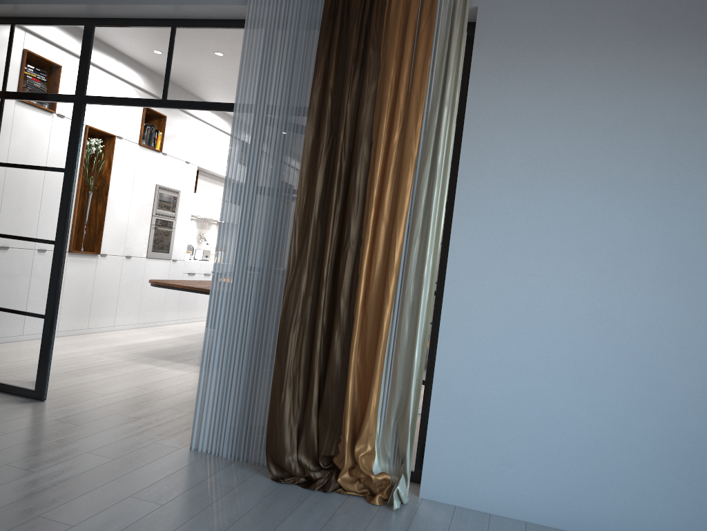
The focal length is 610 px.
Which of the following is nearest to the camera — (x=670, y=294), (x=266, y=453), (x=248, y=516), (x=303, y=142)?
(x=248, y=516)

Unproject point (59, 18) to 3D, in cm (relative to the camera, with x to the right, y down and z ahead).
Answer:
(-211, -166, 439)

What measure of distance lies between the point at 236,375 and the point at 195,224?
7.15 meters

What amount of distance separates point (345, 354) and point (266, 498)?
827mm

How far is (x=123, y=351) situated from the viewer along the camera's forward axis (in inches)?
254

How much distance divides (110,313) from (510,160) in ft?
19.6

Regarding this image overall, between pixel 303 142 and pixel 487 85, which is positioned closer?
pixel 487 85

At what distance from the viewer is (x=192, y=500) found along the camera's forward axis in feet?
9.55

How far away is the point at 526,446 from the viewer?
3.18m

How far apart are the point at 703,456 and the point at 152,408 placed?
3.45m

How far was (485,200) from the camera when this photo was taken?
10.9 ft

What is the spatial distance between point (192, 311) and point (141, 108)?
3.28m

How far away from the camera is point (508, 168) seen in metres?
3.29

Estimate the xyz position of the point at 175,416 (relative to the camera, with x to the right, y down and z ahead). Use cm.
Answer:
(-125, 117, 427)

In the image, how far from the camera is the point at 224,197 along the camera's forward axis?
3.67 m

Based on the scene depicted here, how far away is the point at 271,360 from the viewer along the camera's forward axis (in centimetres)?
352

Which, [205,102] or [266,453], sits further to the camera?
[205,102]

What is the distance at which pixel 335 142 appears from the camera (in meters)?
3.45

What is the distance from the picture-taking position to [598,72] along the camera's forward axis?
3.19 meters

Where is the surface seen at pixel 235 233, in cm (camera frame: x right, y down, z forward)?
(-70, -10, 366)

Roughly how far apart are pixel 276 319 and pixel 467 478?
1356 mm

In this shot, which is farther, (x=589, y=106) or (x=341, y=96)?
(x=341, y=96)

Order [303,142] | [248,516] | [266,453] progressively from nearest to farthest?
1. [248,516]
2. [266,453]
3. [303,142]
